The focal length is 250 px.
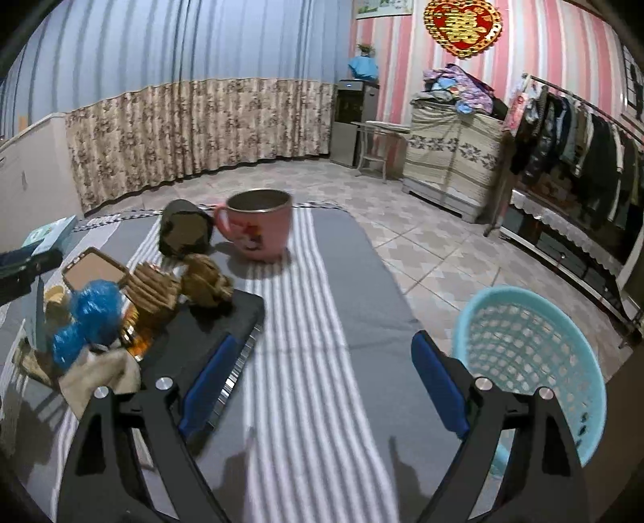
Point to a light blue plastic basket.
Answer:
(531,354)

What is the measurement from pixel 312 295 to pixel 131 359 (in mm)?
179

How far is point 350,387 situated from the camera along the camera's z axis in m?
0.170

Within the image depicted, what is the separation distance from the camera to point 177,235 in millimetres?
263

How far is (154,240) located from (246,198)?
0.538ft

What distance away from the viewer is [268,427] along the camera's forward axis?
138mm

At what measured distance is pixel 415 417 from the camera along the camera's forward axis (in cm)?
14.8

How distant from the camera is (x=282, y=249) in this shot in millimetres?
288

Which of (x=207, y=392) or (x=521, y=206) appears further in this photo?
(x=521, y=206)

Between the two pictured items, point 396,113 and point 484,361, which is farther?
point 396,113

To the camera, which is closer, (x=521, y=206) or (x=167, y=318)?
(x=167, y=318)

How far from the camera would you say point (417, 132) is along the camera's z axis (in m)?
1.747

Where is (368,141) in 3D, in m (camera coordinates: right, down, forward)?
(0.478, -1.280, 2.352)

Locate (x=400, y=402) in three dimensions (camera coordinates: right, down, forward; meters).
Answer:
(0.058, 0.105, 0.159)

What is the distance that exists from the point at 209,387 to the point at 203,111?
243.6cm

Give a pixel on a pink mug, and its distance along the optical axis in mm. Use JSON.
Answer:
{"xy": [260, 225], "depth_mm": 249}

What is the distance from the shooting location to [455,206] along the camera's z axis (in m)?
1.749

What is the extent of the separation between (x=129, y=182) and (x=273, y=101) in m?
1.624

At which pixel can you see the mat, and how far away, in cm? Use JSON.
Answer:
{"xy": [306, 322], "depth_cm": 22.0}

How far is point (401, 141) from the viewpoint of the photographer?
2130 mm
